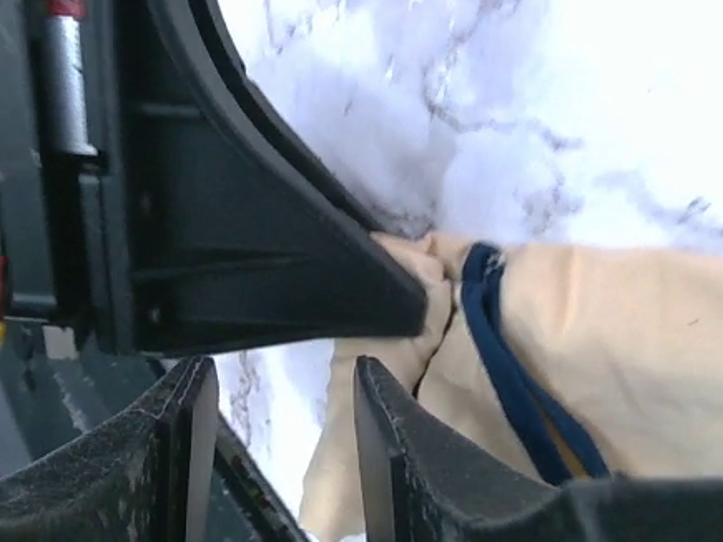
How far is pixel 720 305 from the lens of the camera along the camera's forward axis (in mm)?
153

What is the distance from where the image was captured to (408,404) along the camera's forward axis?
10.9cm

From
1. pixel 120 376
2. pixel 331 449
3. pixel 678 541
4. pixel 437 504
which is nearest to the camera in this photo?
pixel 678 541

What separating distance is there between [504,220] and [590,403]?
55mm

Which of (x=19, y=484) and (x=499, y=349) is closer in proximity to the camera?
(x=19, y=484)

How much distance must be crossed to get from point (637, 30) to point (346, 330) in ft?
0.35

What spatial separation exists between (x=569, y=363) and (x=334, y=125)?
117 millimetres

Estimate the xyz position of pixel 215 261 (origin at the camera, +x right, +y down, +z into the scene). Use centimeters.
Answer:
(-3.7, -0.2, 16.2)

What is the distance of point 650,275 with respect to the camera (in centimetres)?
16.2

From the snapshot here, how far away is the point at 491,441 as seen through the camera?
17.4 cm

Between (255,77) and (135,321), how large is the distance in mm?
143

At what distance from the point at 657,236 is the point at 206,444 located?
4.58 inches

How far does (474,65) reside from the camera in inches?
7.83

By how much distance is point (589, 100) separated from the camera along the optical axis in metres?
0.18

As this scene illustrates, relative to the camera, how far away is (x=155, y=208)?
0.15 m

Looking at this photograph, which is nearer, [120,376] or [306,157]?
[306,157]

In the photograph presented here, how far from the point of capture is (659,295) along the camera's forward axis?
0.16 m

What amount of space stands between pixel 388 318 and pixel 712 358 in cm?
7.8

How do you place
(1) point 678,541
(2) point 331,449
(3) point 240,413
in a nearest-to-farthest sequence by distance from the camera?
(1) point 678,541 → (2) point 331,449 → (3) point 240,413

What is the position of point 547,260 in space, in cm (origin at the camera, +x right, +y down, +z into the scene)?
(4.9, -0.3, 17.7)

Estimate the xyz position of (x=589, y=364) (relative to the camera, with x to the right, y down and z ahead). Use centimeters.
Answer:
(5.8, 2.4, 17.0)

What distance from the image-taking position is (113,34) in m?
0.13

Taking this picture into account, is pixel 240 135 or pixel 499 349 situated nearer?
pixel 240 135
